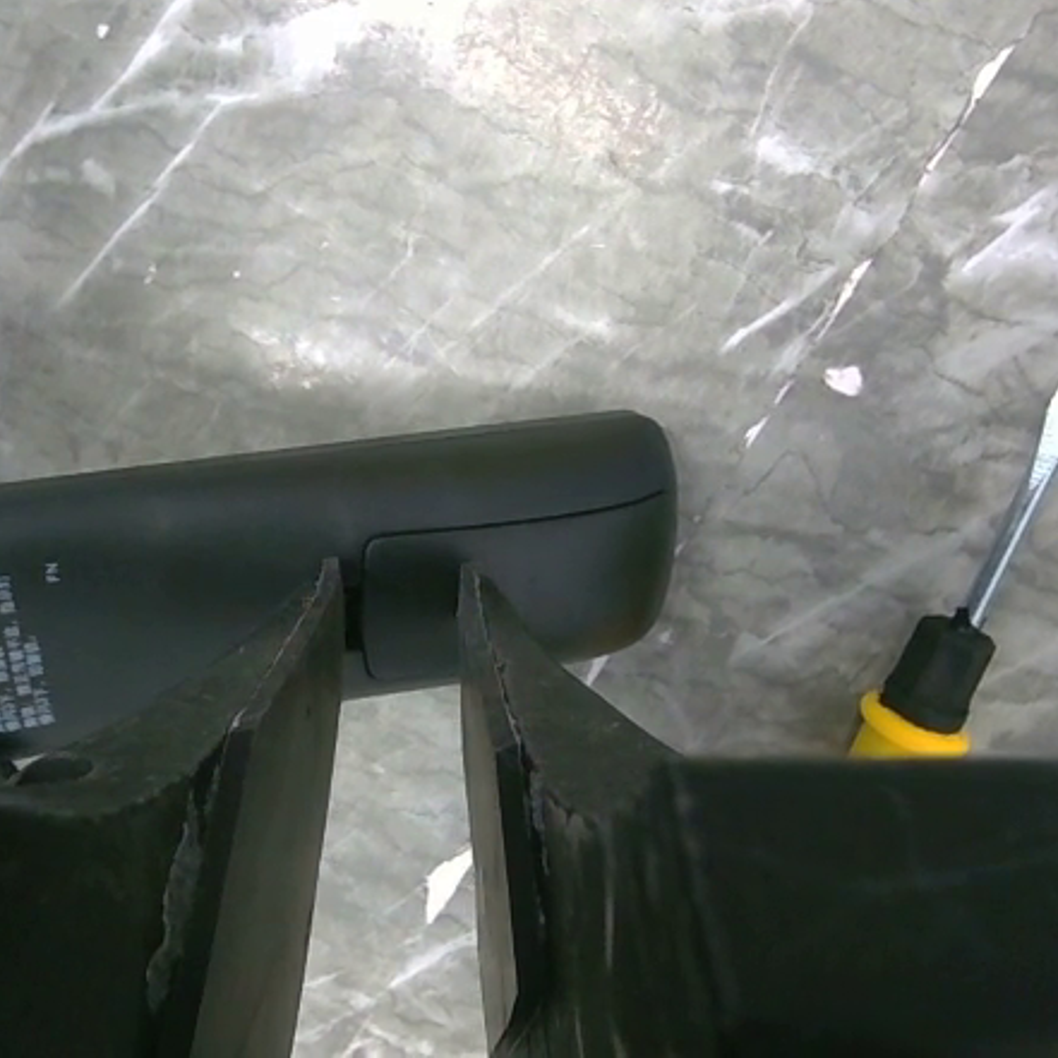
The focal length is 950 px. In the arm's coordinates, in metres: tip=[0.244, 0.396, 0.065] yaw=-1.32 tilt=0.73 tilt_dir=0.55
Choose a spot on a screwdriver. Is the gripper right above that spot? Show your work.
Screwdriver: pixel (920, 711)
Spot straight below the gripper: (405, 587)
Gap right in the picture ~ 0.086 m
Gap up in the picture ~ -0.028 m
Picture right, in the arm's axes = (cos(yaw), sin(yaw)) = (cos(-1.32), sin(-1.32)) = (0.248, -0.969)
Picture up, in the arm's axes = (-sin(yaw), cos(yaw)) = (0.969, 0.248)
Move = gap right * picture right + gap up * picture up = 0.086 * (0.248, -0.969) + (-0.028) * (0.969, 0.248) = (-0.006, -0.090) m
New position = tip + move = (0.244, 0.396) + (-0.006, -0.090) = (0.238, 0.306) m
Length of the move = sqrt((-0.006)**2 + (-0.090)**2) = 0.090 m
Lined up (within 0.02 m)? 0.090 >= 0.02, so no
